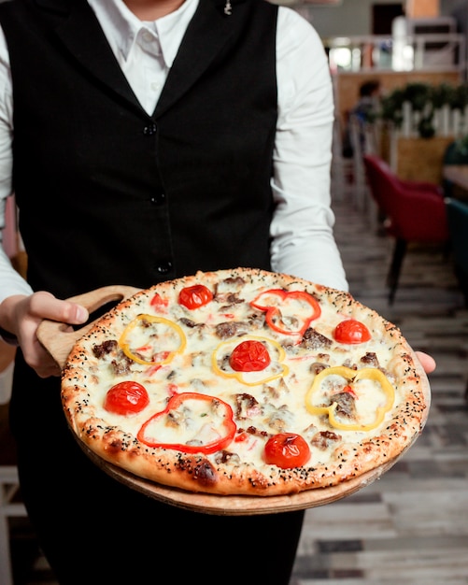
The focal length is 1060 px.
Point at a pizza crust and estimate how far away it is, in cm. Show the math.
Position in the image: (235, 467)
Edge pixels: (62, 389), (429, 397)
Apparent size = sqrt((429 - 62)^2 + (397 - 389)^2) = 367 px
True size ≈ 31.8 cm
Depth = focal length * true size / apparent size = 1060 * 31.8 / 367 = 91.8 cm
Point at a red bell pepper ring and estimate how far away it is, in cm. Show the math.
Position in the image: (194, 449)
Edge pixels: (138, 431), (234, 420)
Apparent size = sqrt((234 - 138)^2 + (431 - 420)^2) = 97 px
True size ≈ 8.2 cm
Depth = focal length * true size / apparent size = 1060 * 8.2 / 97 = 89.6 cm
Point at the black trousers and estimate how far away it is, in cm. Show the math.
Position in the image: (131, 517)
Edge pixels: (19, 458), (285, 584)
Apparent size = sqrt((285 - 19)^2 + (584 - 458)^2) = 294 px
True size ≈ 31.5 cm
Depth = focal length * true size / apparent size = 1060 * 31.5 / 294 = 113.6 cm
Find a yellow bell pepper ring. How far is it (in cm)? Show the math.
Position in the image: (351, 379)
Edge pixels: (305, 397), (394, 394)
Apparent size = sqrt((394 - 305)^2 + (397 - 394)^2) = 89 px
True size ≈ 8.2 cm
Depth = focal length * true size / apparent size = 1060 * 8.2 / 89 = 97.7 cm
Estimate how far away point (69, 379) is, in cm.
95.3
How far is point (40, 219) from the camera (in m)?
1.132
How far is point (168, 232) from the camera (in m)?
1.131
